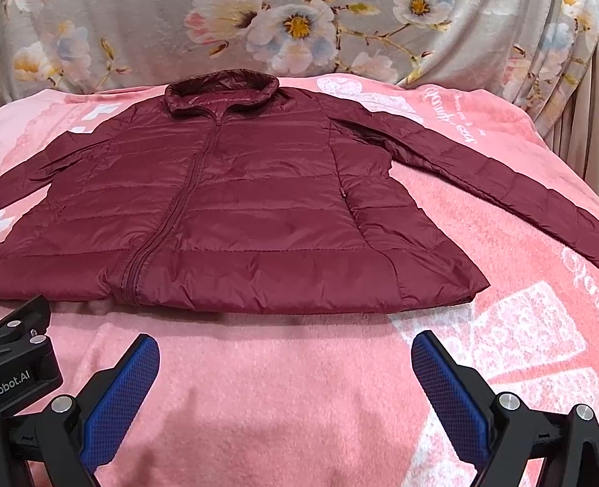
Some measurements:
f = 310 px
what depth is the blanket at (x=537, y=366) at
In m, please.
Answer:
0.187 m
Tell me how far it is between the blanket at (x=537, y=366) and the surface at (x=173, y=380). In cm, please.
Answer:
28.2 cm
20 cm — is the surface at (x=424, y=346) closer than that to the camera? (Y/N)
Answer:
Y
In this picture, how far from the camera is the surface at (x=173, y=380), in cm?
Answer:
18.4 cm
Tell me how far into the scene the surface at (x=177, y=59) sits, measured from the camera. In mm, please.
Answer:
627 mm
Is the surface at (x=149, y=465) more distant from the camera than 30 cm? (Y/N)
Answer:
N
